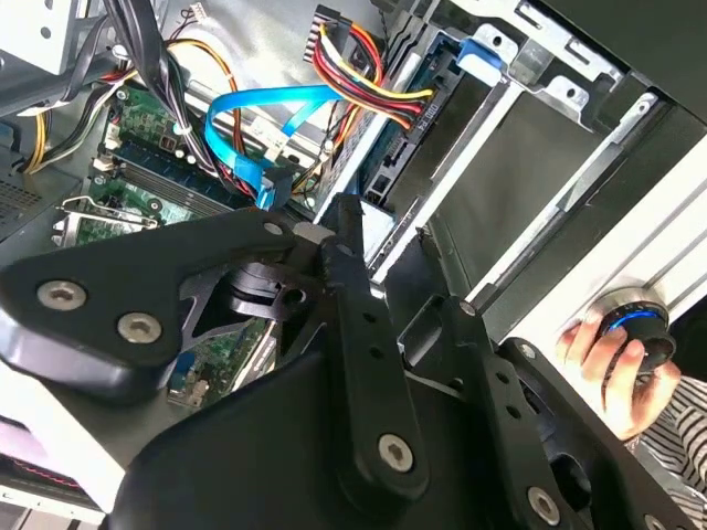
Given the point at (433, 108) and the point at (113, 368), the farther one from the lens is the point at (433, 108).
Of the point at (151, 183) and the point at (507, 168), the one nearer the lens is the point at (507, 168).
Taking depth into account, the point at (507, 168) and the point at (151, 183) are 0.247 m apart.
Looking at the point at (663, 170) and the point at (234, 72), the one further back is the point at (234, 72).
